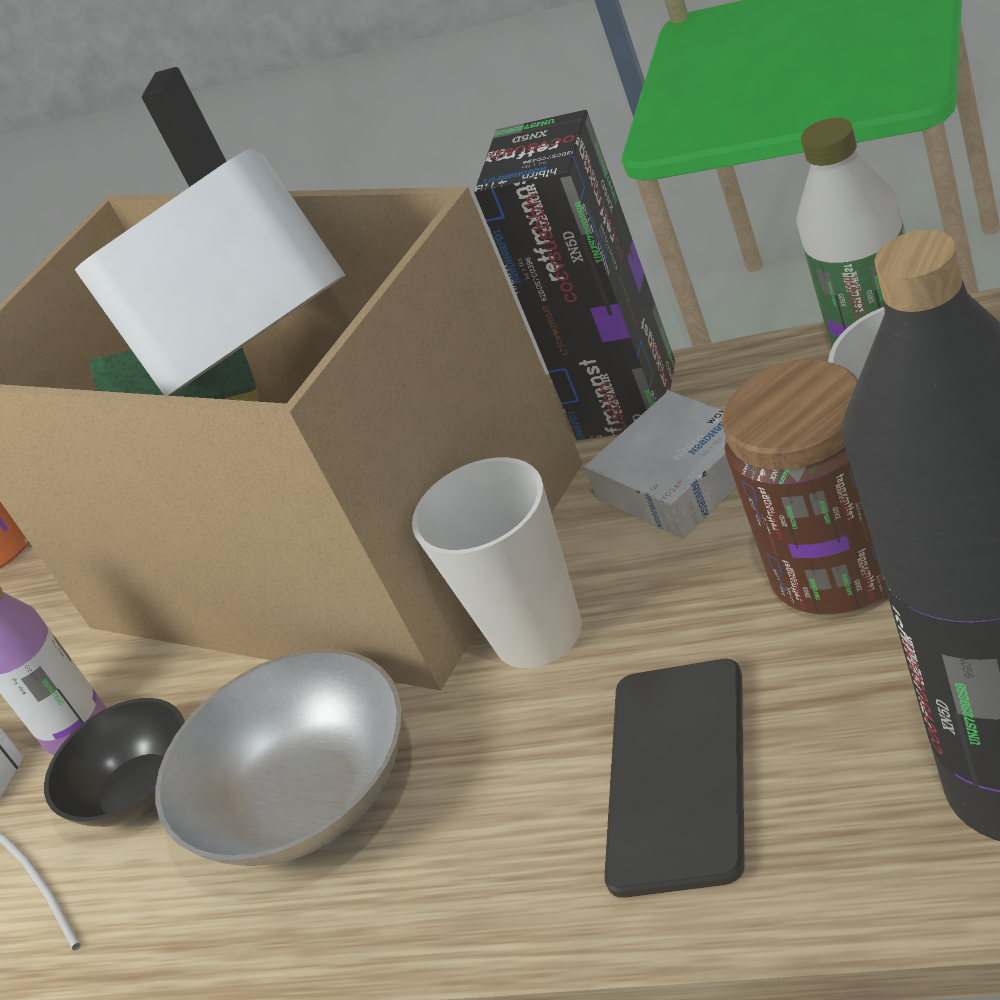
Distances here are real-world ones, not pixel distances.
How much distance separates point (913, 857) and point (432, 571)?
0.33m

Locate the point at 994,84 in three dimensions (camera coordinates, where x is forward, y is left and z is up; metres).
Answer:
(2.980, -0.864, 0.726)

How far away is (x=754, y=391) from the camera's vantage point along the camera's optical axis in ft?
3.01

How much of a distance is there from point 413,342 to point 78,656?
366mm

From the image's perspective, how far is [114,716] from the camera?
3.475 feet

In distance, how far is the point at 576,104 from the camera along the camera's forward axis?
346.2 centimetres

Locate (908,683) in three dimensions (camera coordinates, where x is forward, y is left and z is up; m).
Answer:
(0.897, -0.215, -0.096)

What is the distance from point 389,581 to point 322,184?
2.74m

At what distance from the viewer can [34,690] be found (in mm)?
1053

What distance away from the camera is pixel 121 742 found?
3.481ft

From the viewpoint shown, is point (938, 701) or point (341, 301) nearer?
point (938, 701)

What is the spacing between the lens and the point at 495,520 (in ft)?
3.30

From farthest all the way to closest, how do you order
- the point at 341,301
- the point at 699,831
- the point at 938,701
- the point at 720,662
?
the point at 341,301
the point at 720,662
the point at 699,831
the point at 938,701

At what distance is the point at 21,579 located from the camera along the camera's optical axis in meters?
1.25

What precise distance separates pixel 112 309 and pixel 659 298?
195.2 centimetres

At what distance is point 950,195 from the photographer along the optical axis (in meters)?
2.20

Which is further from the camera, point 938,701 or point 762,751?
point 762,751
